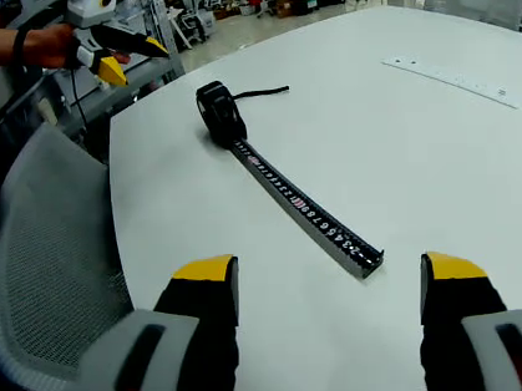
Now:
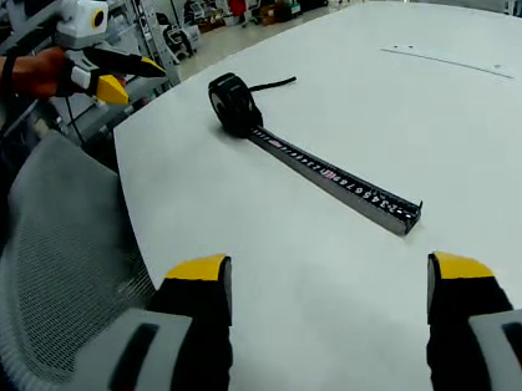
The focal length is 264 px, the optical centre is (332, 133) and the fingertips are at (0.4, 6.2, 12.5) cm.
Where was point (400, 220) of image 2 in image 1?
[358, 265]
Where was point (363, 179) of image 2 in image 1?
[330, 214]
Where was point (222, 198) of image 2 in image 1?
[197, 210]
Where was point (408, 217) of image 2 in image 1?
[368, 262]
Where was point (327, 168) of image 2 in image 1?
[298, 196]
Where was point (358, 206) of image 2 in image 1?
[321, 241]
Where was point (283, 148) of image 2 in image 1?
[260, 167]
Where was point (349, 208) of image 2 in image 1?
[314, 242]
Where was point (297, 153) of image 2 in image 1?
[272, 175]
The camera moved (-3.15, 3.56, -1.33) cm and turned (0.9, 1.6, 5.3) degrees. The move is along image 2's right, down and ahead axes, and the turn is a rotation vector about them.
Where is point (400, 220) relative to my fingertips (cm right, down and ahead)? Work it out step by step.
Same point in image 1: (358, 265)
Lens distortion: too large to triangulate
Depth ≈ 21.1 cm
Right of the camera ≈ 5.8 cm
Down from the camera ≈ 7.4 cm
From the fingertips = (right, down, depth) - fingertips = (5.8, 7.4, 21.1) - (0.4, 6.2, 12.5) = (5.4, 1.2, 8.6) cm
Between the fingers? no
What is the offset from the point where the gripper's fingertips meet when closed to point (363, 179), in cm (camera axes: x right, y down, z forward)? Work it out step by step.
Same point in image 1: (330, 214)
Lens distortion: small
Corrected for the turn = (330, 214) rotated by (-0.9, -1.6, -5.3) degrees = (330, 219)
Disparity in y = 219 - 179 = 40 px
Pixels from centre = 219 - 133 = 86 px
Depth = (focal length · move down - pixels from centre · move ahead) / disparity = (264 · 3.56 - 86 · (-1.33)) / 40 = (939.84 - (-114.38)) / 40 = 1054.22 / 40 = 26.4 cm
Right of the camera = (x - centre x) · depth / focal length = (363 - 332) · 26.4 / 264 = 3.1 cm
Down from the camera = (y - centre y) · depth / focal length = (179 - 133) · 26.4 / 264 = 4.6 cm
From the fingertips = (right, down, depth) - fingertips = (3.1, 4.6, 26.4) - (0.4, 6.2, 12.5) = (2.7, -1.6, 13.9) cm
Between the fingers? no
